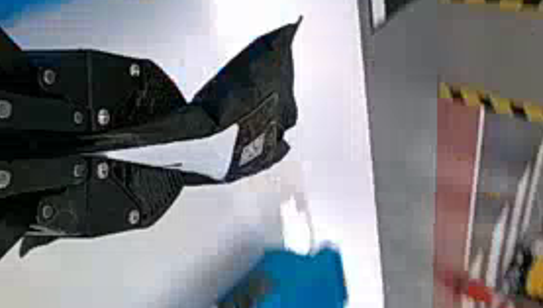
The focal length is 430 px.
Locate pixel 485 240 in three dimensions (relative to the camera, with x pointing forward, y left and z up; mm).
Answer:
(5027, -2661, -1079)

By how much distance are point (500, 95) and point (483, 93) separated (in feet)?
0.34

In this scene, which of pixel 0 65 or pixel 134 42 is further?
pixel 134 42

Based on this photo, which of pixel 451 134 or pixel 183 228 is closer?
pixel 183 228

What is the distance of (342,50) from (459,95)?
7.546ft

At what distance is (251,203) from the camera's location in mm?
444

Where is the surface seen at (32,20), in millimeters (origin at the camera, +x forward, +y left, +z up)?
(257, 136, 77)

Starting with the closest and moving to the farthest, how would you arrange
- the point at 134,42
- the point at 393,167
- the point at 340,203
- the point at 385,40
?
the point at 134,42 < the point at 340,203 < the point at 385,40 < the point at 393,167

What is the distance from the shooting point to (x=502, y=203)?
5127 mm

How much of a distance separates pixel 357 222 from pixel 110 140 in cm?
52.3

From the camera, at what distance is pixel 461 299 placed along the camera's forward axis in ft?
16.50

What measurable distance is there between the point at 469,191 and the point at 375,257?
11.896 ft

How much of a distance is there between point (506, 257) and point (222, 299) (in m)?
7.49

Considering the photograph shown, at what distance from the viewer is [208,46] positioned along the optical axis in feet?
1.14

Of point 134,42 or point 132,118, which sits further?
point 134,42

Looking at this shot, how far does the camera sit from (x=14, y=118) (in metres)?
0.12

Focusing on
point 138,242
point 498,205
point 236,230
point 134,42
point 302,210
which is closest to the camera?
point 134,42

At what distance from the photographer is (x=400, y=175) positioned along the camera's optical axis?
8.618ft

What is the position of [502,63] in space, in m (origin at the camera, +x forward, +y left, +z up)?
(2.188, -1.273, 0.498)

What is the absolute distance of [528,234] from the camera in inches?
306.80

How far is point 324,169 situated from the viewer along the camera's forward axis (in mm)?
519

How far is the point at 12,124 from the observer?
0.388 ft

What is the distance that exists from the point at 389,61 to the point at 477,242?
3.60 meters
